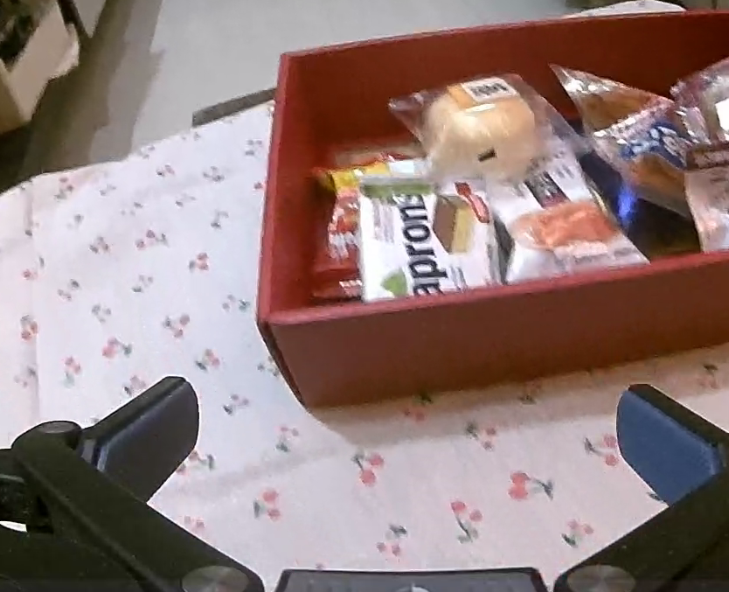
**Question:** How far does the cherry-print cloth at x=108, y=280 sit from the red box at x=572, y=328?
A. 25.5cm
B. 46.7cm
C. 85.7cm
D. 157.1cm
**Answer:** A. 25.5cm

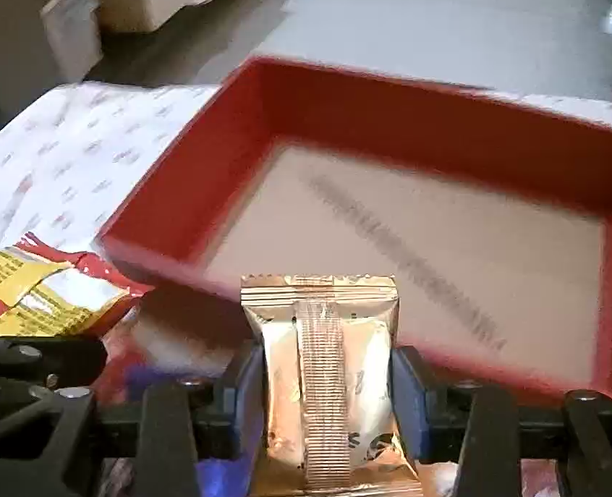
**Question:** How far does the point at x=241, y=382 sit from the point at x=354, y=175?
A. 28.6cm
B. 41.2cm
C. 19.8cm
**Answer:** A. 28.6cm

